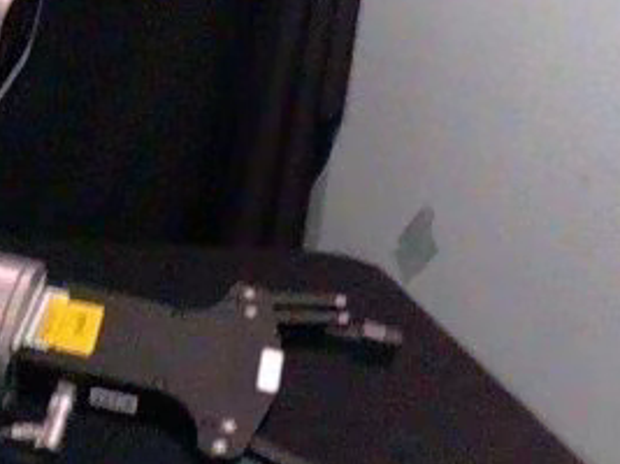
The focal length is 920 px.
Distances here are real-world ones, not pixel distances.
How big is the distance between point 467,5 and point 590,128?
0.194m

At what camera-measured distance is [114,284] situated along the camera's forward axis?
0.751m

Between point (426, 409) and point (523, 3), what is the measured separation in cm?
31.2

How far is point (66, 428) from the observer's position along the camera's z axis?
330 millimetres

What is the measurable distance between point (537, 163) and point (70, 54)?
474 mm

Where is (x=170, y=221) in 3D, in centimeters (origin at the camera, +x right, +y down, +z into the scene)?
(-14.8, -1.0, 99.2)

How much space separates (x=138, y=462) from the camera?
509 millimetres

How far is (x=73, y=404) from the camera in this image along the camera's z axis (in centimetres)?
33.8

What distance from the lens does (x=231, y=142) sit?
98.9cm

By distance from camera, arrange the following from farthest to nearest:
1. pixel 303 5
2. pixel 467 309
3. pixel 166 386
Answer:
1. pixel 303 5
2. pixel 467 309
3. pixel 166 386

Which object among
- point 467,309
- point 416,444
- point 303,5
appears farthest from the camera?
point 303,5

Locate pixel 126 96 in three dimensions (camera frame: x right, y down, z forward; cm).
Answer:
(-18.2, -13.4, 93.4)

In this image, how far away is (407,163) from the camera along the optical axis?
0.843 m

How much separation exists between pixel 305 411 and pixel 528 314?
0.186 m

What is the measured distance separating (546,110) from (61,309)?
0.420 metres

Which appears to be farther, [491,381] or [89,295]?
[491,381]

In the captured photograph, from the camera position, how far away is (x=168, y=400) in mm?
340

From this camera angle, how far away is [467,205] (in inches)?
29.36

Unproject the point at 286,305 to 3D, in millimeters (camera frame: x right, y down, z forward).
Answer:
(-10, 31, 389)

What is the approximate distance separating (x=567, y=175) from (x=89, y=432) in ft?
1.178

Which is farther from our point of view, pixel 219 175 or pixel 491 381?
pixel 219 175

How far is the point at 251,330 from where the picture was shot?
36.9 cm
